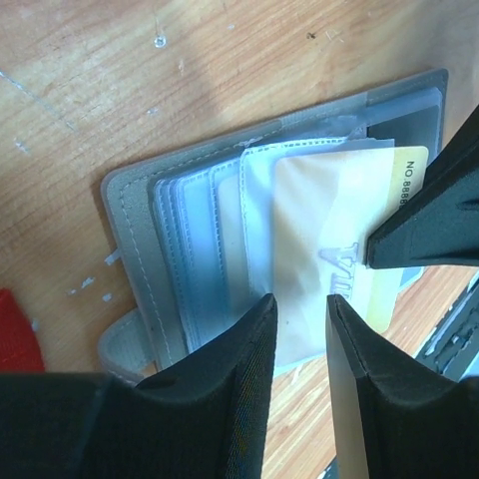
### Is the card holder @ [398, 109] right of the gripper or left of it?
right

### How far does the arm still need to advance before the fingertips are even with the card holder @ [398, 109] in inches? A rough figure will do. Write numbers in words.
three inches

